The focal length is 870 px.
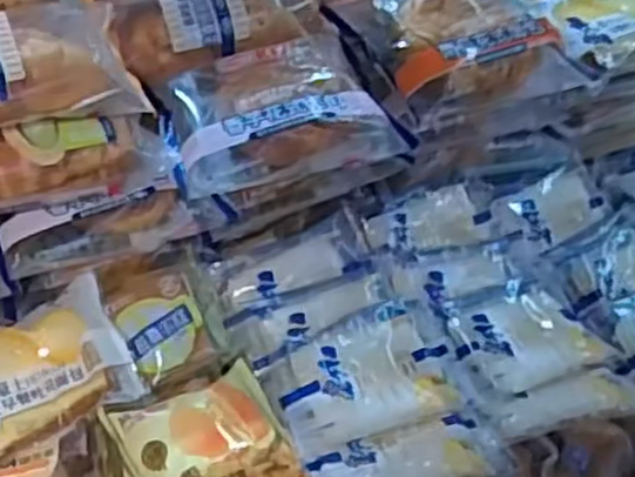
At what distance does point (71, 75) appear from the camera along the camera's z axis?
21.99 inches

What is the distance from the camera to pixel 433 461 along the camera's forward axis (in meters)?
0.557

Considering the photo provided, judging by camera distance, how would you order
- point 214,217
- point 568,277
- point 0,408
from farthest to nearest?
point 568,277 > point 214,217 > point 0,408

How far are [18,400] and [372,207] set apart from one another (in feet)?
0.986

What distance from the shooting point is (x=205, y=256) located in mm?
645

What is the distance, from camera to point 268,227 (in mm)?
663

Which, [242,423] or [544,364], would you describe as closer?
[242,423]

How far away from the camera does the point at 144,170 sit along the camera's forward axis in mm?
591

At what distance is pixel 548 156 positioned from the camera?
0.730m

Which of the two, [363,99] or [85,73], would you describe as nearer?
[85,73]

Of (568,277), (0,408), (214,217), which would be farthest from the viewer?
(568,277)

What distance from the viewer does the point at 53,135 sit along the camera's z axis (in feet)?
1.809

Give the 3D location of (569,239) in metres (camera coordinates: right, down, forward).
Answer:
(0.194, 0.001, 0.718)

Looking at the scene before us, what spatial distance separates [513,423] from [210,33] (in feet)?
1.155

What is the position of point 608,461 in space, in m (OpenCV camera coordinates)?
(0.191, 0.149, 0.609)

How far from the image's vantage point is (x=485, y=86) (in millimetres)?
657

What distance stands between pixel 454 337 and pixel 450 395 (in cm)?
5.2

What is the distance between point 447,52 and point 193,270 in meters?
0.241

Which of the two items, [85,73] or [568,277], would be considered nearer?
[85,73]

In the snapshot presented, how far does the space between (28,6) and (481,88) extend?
0.335 metres

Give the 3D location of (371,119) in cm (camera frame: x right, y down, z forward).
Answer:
(3.5, -8.3, 62.0)

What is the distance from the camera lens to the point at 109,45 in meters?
0.601

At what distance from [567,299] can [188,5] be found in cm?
35.8
